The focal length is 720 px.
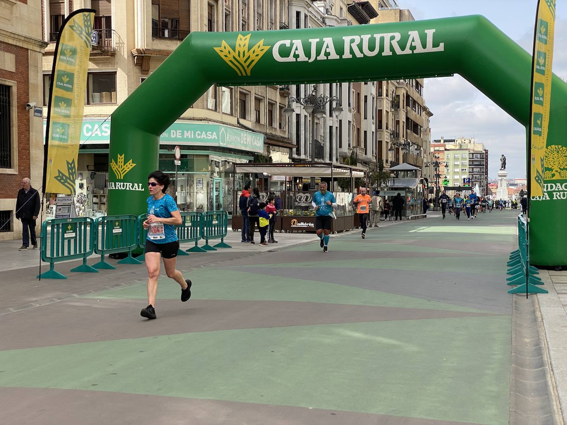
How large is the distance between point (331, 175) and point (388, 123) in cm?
5355

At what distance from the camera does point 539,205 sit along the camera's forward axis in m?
13.0

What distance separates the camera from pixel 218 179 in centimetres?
3459

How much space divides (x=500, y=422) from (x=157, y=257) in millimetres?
4836

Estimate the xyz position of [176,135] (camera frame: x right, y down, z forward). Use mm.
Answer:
(-4795, -3487, 32156)

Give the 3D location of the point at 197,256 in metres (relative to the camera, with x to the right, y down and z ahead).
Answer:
(-2.01, 1.03, 16.67)

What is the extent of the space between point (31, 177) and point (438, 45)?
13921mm

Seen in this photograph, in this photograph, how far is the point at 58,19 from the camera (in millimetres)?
31703

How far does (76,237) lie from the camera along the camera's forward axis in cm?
1281

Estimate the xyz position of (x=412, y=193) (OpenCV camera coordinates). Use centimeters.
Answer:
(842, -124, 4672)

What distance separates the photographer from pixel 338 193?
27938mm

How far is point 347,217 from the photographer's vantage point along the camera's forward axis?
2931 cm

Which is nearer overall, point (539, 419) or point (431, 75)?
point (539, 419)

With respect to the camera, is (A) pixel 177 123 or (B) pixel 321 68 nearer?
(B) pixel 321 68

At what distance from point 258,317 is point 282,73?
7813 mm

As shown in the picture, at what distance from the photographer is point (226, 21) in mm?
36875

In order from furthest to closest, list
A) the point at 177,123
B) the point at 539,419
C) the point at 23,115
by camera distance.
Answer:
the point at 177,123 > the point at 23,115 > the point at 539,419

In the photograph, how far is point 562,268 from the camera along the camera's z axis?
1309 centimetres

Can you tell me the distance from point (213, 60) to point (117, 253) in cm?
473

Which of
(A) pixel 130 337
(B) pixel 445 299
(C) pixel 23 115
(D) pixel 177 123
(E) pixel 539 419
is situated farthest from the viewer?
(D) pixel 177 123

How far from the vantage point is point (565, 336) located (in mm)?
6926

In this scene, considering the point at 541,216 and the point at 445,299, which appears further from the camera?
the point at 541,216

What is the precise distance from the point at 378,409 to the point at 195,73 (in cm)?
1162
